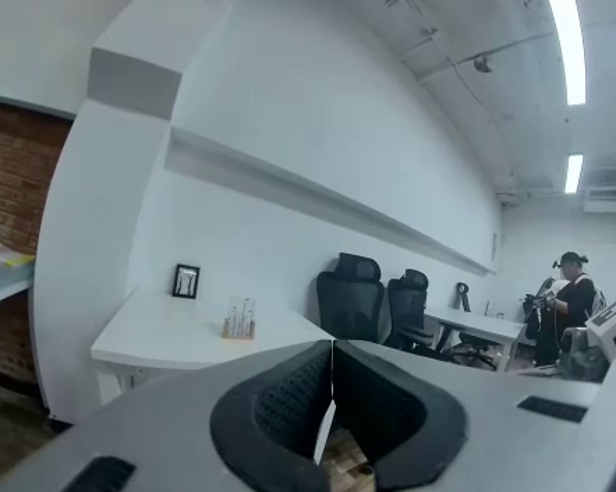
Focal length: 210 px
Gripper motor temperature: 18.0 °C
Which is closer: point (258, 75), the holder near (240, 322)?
The holder near (240, 322)
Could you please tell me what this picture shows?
It shows a white-walled office with desks and black chairs, seen past a dark gripper, with a person standing at the far right.
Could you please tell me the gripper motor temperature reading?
The gripper motor temperature reads 18.0 °C.
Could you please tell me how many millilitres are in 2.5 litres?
2,500 millilitres
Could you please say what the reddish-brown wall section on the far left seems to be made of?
Brick
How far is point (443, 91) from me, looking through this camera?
1.693 m
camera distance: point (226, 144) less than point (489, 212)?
Yes
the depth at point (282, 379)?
0.068 m
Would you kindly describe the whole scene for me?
The view looks across an office with white walls, white desks and black chairs, lit by long ceiling lights. A small black frame and a clear stand with a wooden-looking base sit on the nearest desk, and a person in dark clothing and a cap stands on the right. Black gripper fingers fill the bottom of the view.
